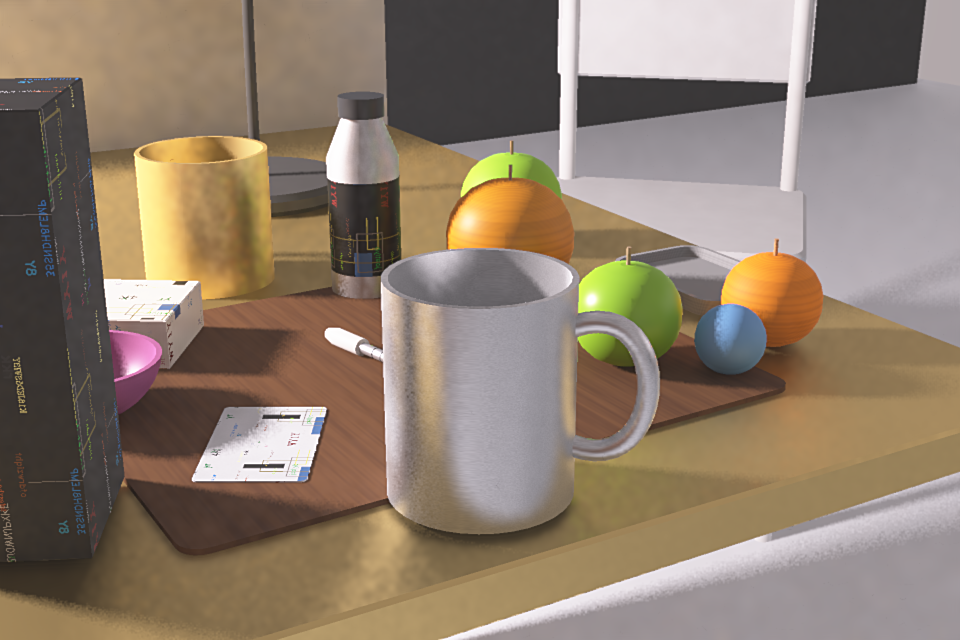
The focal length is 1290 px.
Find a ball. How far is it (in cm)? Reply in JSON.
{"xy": [730, 339], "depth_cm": 70.3}
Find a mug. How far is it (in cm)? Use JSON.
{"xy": [493, 387], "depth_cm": 53.3}
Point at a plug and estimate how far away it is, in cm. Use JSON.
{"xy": [353, 343], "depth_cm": 75.1}
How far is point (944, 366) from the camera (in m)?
0.745
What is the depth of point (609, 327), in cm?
55.3
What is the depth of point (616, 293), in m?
0.708
